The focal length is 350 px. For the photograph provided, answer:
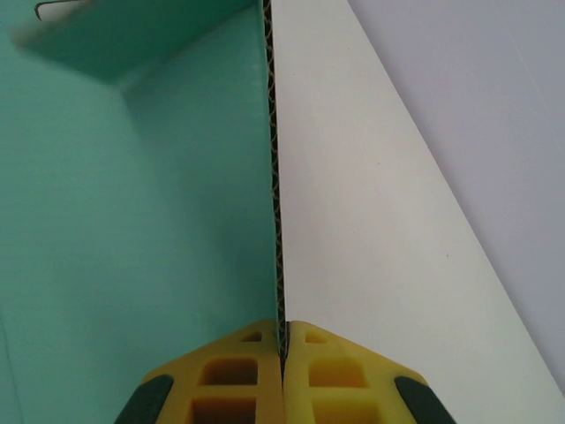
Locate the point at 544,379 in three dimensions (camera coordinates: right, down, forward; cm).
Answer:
(32.6, 21.1, 42.9)

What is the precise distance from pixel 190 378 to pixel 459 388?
342 millimetres

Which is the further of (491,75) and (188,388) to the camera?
(491,75)

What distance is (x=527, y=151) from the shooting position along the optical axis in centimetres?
36.2

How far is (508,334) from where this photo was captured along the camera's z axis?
0.41 m

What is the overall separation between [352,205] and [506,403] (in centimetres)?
28.0

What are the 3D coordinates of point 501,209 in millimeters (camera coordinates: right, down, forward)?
(263, -2, 413)

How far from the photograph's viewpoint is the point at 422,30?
37.1 cm

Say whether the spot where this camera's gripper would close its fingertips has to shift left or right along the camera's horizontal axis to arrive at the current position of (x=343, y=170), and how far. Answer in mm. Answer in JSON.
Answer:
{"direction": "right", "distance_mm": 52}

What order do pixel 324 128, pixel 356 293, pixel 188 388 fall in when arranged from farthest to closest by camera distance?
pixel 324 128, pixel 356 293, pixel 188 388

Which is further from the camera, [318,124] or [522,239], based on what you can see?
[522,239]

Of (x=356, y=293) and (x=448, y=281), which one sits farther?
(x=448, y=281)

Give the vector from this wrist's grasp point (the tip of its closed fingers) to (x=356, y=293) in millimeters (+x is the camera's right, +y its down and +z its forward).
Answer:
(56, 29, 179)

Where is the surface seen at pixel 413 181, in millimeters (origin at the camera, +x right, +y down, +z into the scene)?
(140, -32, 373)

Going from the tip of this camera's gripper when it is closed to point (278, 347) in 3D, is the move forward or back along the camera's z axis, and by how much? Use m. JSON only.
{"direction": "back", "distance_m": 0.018}

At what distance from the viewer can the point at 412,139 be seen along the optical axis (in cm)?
39.7

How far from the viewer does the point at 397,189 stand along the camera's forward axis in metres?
0.35

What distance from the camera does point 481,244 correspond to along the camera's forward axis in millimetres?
430

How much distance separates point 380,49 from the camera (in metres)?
0.41

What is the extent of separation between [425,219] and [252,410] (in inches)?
13.64

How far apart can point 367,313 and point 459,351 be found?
13.5 centimetres

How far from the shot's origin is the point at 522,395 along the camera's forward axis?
0.39 metres

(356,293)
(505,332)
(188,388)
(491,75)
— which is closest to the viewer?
(188,388)

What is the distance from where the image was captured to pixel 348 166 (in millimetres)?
312

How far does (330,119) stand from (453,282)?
0.708 ft

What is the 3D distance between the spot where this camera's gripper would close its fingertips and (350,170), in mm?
237

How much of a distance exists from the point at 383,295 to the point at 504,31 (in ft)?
0.91
